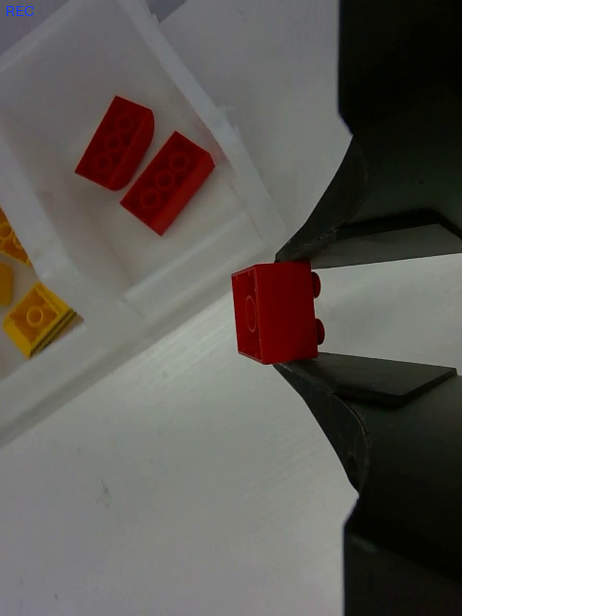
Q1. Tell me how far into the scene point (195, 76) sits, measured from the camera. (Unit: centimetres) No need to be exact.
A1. Approx. 29 centimetres

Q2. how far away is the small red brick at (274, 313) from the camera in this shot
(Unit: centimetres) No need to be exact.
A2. Approx. 12 centimetres

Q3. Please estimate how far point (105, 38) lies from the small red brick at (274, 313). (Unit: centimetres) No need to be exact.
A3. Approx. 24 centimetres

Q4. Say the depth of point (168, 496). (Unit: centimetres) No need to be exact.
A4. Approx. 26 centimetres

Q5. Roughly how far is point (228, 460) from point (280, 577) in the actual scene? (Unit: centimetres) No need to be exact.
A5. Approx. 8 centimetres

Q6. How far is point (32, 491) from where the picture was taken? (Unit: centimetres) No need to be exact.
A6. Approx. 28 centimetres

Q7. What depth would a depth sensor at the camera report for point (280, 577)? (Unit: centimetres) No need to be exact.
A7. Approx. 24 centimetres

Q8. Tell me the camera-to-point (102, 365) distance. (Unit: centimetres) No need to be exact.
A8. Approx. 28 centimetres

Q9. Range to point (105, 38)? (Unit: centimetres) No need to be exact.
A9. Approx. 24 centimetres

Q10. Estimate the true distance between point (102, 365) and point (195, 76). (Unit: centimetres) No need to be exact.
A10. Approx. 23 centimetres

